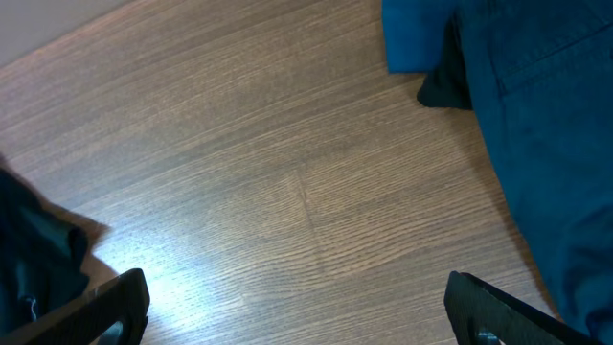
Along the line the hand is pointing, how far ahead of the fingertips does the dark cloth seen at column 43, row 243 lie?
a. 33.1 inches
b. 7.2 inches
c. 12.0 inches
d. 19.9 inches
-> b
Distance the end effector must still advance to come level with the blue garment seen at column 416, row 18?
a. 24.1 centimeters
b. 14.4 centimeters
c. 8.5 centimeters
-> a
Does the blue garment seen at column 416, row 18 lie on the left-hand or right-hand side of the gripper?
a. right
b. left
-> a
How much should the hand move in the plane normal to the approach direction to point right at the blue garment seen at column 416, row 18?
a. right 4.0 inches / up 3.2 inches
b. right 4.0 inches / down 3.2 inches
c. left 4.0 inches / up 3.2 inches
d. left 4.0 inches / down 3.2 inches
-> a
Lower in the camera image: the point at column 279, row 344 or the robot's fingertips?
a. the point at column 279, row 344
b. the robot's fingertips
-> a
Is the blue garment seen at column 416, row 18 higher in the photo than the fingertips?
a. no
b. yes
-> b
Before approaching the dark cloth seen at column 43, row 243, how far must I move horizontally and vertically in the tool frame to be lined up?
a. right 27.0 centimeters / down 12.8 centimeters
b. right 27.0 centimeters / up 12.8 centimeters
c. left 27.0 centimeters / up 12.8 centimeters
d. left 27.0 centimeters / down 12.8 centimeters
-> d
